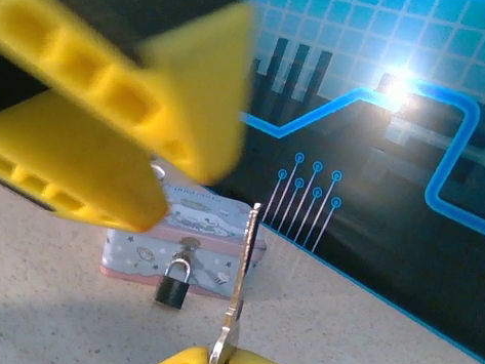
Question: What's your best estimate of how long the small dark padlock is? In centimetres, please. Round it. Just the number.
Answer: 6

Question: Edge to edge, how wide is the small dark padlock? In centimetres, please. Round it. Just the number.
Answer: 3

